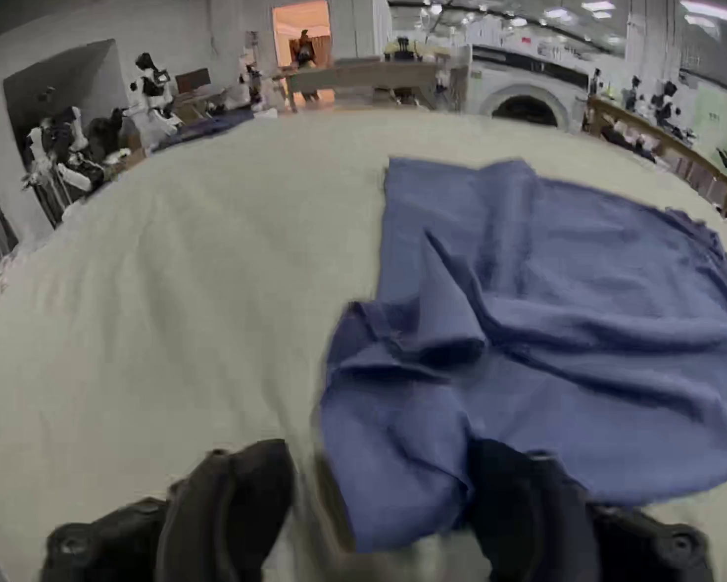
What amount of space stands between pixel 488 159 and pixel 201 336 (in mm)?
401

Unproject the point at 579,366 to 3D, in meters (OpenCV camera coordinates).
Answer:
(0.112, 0.037, 0.114)

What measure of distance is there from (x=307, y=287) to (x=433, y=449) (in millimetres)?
120

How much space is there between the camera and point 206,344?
0.14 meters

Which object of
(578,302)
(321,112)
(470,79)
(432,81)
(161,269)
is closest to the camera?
(578,302)

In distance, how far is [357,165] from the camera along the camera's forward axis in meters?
0.33

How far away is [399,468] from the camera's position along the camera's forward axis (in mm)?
80

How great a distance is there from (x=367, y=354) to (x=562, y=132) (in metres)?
0.96

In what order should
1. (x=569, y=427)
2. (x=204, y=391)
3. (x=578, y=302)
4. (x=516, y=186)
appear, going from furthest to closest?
1. (x=516, y=186)
2. (x=578, y=302)
3. (x=204, y=391)
4. (x=569, y=427)

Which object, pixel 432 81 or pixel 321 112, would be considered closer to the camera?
pixel 321 112

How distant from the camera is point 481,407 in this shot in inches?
4.18

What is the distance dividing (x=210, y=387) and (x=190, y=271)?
0.11 metres

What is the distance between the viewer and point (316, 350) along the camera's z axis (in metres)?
0.14

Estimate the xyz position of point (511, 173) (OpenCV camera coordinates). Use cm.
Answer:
(15.1, -12.5, 25.0)

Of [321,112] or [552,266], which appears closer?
[552,266]

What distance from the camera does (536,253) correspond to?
184 millimetres

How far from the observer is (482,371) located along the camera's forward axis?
0.396 ft

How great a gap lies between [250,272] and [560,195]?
0.31m

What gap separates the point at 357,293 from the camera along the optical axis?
0.545ft

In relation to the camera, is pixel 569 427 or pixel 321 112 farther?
pixel 321 112

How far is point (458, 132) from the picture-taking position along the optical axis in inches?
18.98

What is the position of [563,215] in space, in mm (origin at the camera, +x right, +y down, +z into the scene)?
(189, -77, 220)

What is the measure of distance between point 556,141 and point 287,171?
0.62m
